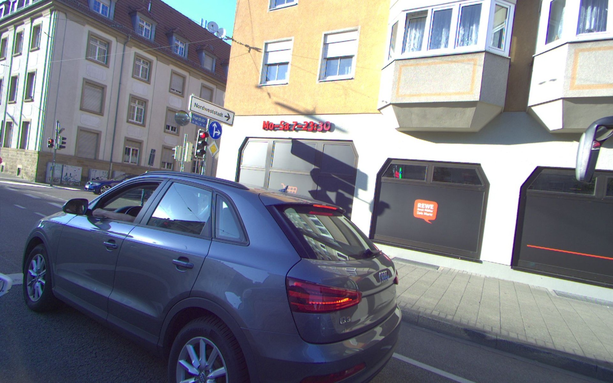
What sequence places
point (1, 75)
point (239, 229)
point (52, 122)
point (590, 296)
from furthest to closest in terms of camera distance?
1. point (1, 75)
2. point (52, 122)
3. point (590, 296)
4. point (239, 229)

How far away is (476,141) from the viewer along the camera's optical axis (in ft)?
27.1

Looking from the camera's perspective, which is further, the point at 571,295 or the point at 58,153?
the point at 58,153

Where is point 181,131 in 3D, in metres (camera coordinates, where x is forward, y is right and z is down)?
(29.77, -11.91, -6.28)

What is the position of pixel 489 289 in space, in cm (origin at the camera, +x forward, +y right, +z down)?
(667, 385, 182)

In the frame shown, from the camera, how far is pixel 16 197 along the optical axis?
12489 mm

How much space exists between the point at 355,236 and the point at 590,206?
758cm

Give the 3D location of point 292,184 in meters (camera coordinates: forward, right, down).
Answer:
(11.02, -0.54, -0.53)

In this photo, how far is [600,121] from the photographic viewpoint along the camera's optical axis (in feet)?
8.71

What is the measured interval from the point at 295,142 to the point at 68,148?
2006 cm

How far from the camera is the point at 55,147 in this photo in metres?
20.1

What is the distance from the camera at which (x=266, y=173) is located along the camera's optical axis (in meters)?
11.6

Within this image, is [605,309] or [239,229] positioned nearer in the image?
[239,229]

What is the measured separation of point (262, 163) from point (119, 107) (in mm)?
19445

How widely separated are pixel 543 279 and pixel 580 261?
2.72 feet

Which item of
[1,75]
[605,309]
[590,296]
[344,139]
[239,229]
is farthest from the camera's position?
[1,75]

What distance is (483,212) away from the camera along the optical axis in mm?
8127

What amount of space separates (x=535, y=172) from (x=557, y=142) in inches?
30.5

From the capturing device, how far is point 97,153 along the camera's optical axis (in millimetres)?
23952

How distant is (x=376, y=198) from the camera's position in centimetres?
952

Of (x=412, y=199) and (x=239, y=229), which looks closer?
(x=239, y=229)

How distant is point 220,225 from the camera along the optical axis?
11.7ft

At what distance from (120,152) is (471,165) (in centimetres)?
2592
